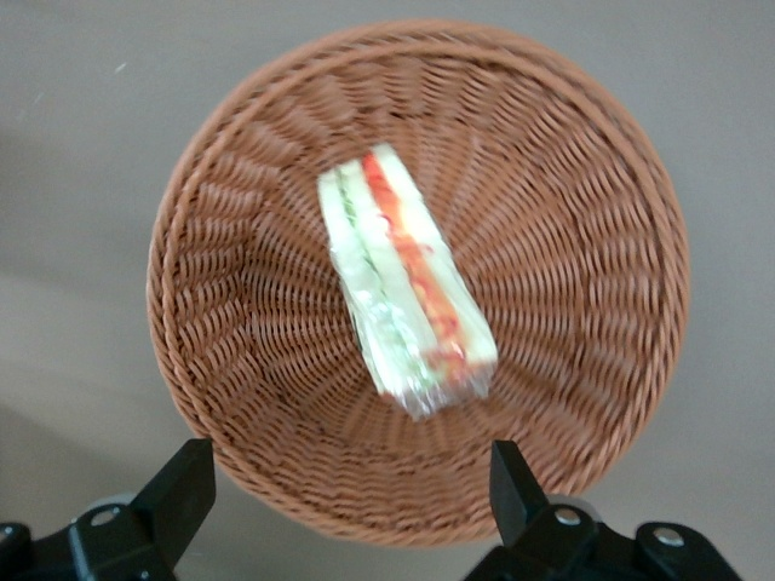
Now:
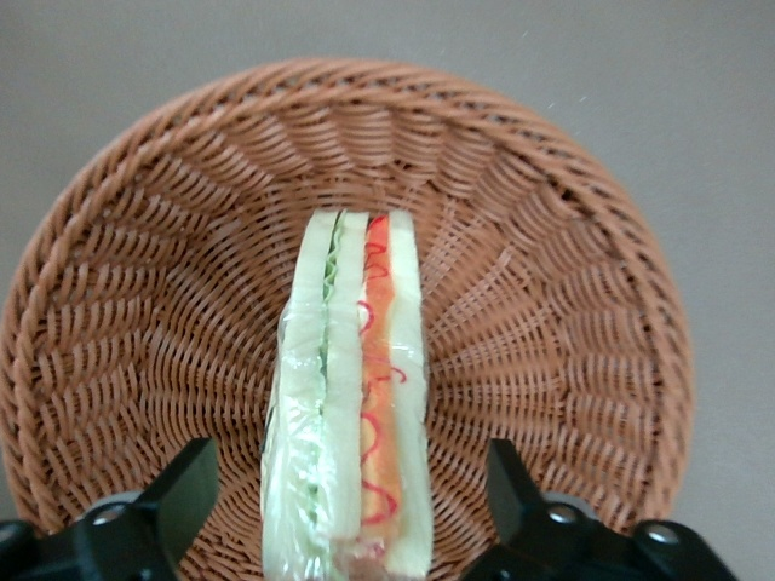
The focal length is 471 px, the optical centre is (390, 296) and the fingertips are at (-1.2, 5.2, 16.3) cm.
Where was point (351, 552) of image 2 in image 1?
[438, 357]
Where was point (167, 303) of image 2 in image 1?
[250, 296]
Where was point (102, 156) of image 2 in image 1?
[164, 206]
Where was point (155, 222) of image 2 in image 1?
[215, 238]
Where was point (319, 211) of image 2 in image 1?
[321, 175]
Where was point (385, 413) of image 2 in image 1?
[426, 274]
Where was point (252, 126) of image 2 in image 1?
[246, 136]
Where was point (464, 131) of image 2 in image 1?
[395, 58]
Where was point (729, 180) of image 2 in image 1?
out of view
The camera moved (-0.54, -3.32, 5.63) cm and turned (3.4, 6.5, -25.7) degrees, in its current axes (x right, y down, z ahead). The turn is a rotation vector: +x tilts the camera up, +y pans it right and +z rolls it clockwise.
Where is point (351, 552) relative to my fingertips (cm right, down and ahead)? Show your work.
Match in image 1: (438, 357)
Lens distortion: small
Without the rotation = (438, 357) rotated by (-3.4, -6.5, 25.7) degrees = (349, 388)
Shift in y = 388 - 552 = -164 px
Pixels from centre = 388 - 296 = 92 px
Depth = (focal length * move down - pixels from centre * move ahead) / shift = (471 * (-3.32) - 92 * 5.63) / (-164) = (-1563.72 - 517.96) / (-164) = -2081.68 / (-164) = 12.7 cm
Right of the camera = (x - centre x) * depth / focal length = (351 - 390) * 12.7 / 471 = -1.1 cm
Down from the camera = (y - centre y) * depth / focal length = (552 - 296) * 12.7 / 471 = 6.9 cm
From the fingertips = (right, down, depth) - fingertips = (-1.1, 6.9, 12.7) - (-1.2, 5.2, 16.3) = (0.1, 1.7, -3.6) cm
Would closing now pinch that exact spot? maybe
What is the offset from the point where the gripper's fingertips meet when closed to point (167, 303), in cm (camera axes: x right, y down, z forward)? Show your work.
Match in image 1: (250, 296)
Lens distortion: small
Without the rotation = (250, 296) rotated by (-3.4, -6.5, 25.7) degrees = (200, 248)
Shift in y = 248 - 303 = -55 px
Pixels from centre = 248 - 296 = -48 px
Depth = (focal length * move down - pixels from centre * move ahead) / shift = (471 * (-3.32) - (-48) * 5.63) / (-55) = (-1563.72 - (-270.24)) / (-55) = -1293.48 / (-55) = 23.5 cm
Right of the camera = (x - centre x) * depth / focal length = (167 - 390) * 23.5 / 471 = -11.1 cm
Down from the camera = (y - centre y) * depth / focal length = (303 - 296) * 23.5 / 471 = 0.3 cm
From the fingertips = (right, down, depth) - fingertips = (-11.1, 0.3, 23.5) - (-1.2, 5.2, 16.3) = (-9.9, -4.9, 7.2) cm
Would closing now pinch that exact spot? no
